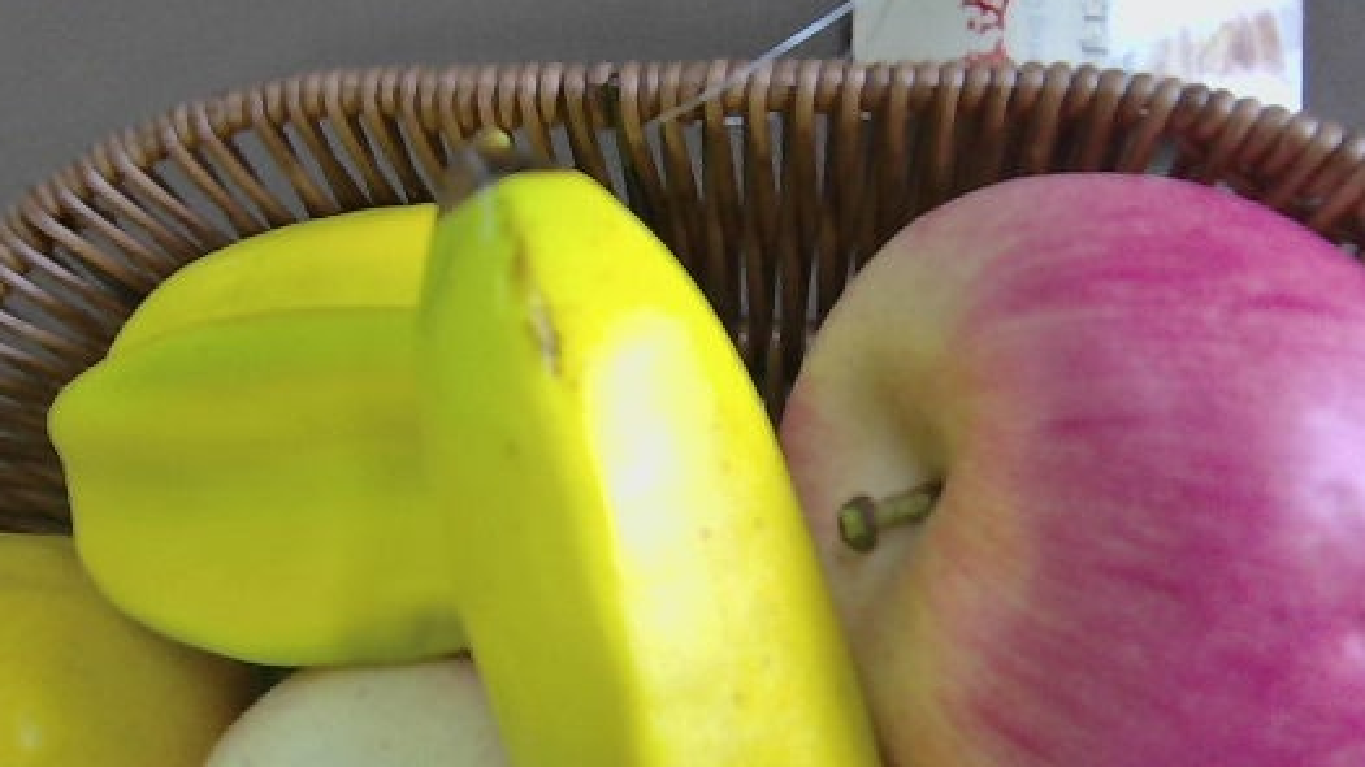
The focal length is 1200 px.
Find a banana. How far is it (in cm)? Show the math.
Pixel: (661, 656)
Edge pixels: (479, 665), (816, 570)
Size in pixels = √((816 − 479)² + (665 − 570)²) = 350 px
True size ≈ 3.8 cm
Distance = focal length × true size ÷ size in pixels = 1200 × 3.8 ÷ 350 = 13.0 cm
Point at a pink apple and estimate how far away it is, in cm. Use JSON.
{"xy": [1153, 643], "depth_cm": 11.6}
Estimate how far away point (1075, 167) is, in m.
0.17
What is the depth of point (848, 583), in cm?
14.0
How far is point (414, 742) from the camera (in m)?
0.15
